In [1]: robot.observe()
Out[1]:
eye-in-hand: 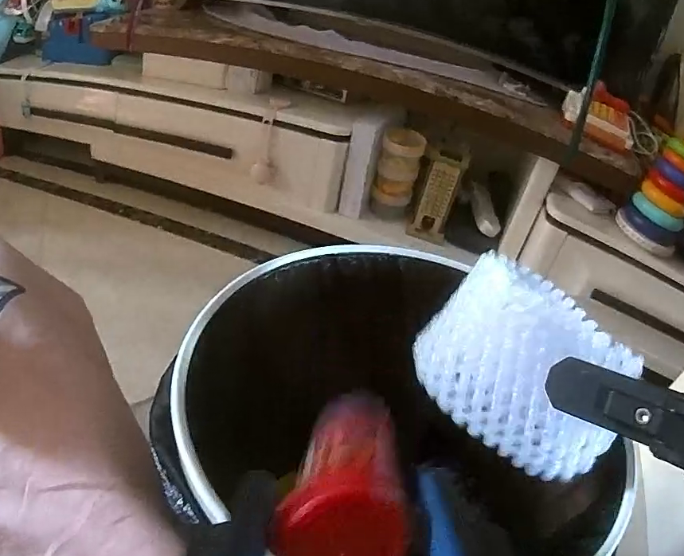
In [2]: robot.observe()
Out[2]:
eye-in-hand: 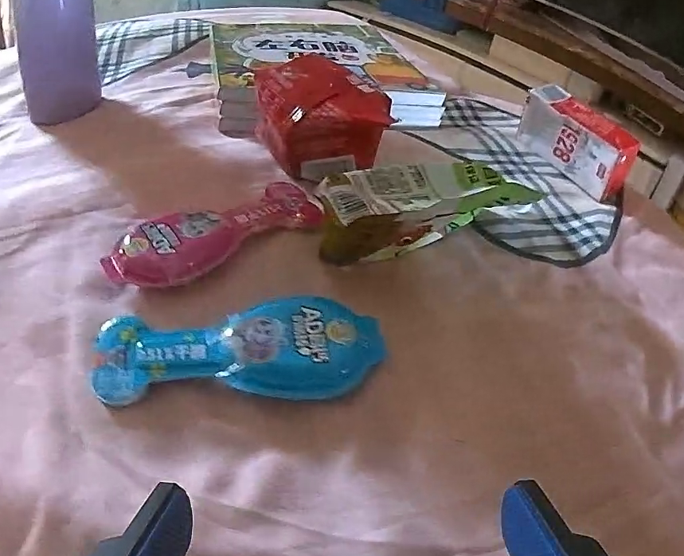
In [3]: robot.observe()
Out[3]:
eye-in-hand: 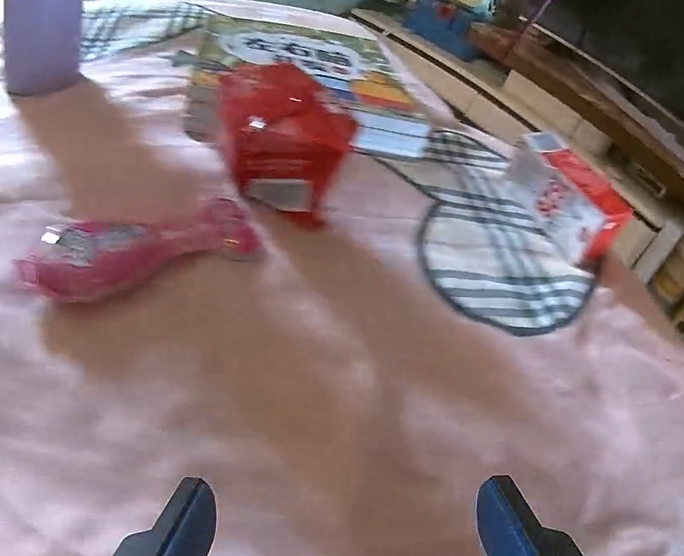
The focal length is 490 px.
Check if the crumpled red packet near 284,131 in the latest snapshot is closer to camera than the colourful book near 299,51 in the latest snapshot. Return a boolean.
true
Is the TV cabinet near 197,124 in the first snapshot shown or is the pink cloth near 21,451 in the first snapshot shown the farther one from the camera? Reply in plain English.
the TV cabinet
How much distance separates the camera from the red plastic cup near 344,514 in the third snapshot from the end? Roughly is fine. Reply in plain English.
Close to 0.09 meters.
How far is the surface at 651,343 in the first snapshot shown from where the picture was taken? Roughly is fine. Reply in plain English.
It's 0.91 meters away.
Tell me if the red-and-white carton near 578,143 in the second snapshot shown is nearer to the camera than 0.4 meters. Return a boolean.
true
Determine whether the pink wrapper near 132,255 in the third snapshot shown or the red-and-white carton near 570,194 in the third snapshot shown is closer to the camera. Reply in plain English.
The pink wrapper is nearer the lens.
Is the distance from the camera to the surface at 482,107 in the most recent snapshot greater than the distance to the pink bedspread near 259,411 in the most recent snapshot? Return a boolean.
true
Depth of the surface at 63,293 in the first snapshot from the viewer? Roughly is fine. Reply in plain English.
It's roughly 0.27 meters from the lens.
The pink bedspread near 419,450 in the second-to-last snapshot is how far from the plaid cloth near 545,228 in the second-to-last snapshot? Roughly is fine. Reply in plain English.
Around 0.17 meters.
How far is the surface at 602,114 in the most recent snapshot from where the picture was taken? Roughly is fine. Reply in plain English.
Close to 1.00 meters.
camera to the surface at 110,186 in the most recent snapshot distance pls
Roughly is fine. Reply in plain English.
Depth: 0.23 meters.
